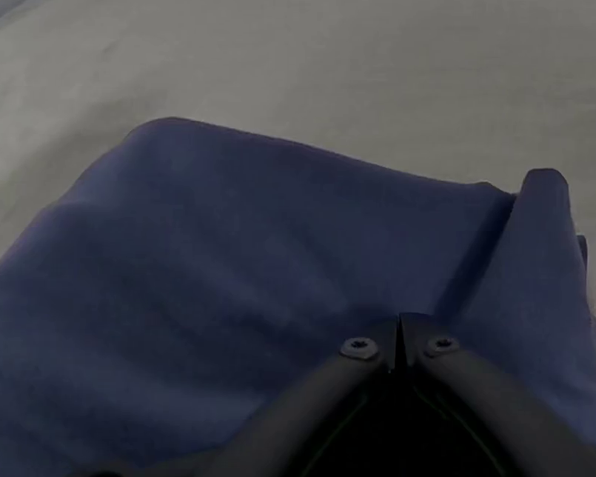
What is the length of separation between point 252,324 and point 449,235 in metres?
0.070

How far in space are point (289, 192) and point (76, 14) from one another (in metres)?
0.721

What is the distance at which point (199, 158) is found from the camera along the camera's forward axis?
0.160 m

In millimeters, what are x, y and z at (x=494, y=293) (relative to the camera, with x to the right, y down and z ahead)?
(55, 18, 112)

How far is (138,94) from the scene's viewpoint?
11.89 inches

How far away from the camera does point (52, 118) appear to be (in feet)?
1.022

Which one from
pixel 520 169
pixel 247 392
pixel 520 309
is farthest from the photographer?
pixel 520 169

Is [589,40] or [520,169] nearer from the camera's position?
[520,169]

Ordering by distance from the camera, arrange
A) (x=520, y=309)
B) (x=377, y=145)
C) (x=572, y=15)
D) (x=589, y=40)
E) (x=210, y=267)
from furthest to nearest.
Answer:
(x=572, y=15), (x=589, y=40), (x=377, y=145), (x=210, y=267), (x=520, y=309)

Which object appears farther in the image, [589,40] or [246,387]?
[589,40]

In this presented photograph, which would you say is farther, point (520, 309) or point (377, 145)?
point (377, 145)

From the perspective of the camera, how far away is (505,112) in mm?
196

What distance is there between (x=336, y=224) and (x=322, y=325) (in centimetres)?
3.4

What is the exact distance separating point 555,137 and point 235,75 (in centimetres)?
21.8

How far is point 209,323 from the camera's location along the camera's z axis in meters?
0.139

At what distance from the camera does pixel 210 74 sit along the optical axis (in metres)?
0.300

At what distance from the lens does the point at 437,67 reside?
24.1 centimetres

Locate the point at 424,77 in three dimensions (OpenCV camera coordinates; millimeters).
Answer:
(76, -98, 235)

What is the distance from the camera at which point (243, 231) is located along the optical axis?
0.149m

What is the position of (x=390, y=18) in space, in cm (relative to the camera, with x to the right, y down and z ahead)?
(7.3, -18.3, 31.2)

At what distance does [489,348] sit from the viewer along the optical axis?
0.104 meters

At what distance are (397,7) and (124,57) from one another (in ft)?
0.891

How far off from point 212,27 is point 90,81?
0.130 m
